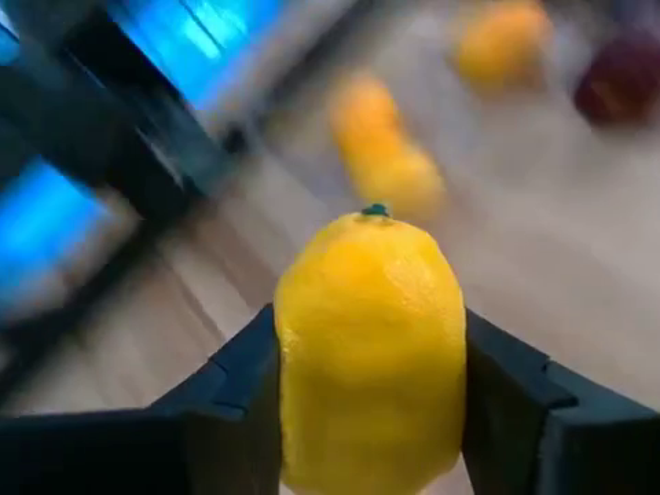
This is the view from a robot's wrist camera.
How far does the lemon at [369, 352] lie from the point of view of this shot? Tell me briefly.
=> Somewhere near 83 millimeters.
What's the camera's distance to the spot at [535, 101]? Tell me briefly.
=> Looks like 349 millimeters.
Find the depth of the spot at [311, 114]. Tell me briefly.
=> The camera is 477 millimeters from the spot at [311, 114].
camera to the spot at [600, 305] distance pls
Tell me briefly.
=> Maybe 260 millimeters.
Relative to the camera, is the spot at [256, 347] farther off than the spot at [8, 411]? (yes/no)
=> No
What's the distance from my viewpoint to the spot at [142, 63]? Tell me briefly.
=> Roughly 673 millimeters.
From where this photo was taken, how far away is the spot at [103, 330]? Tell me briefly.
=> 464 millimeters, roughly.
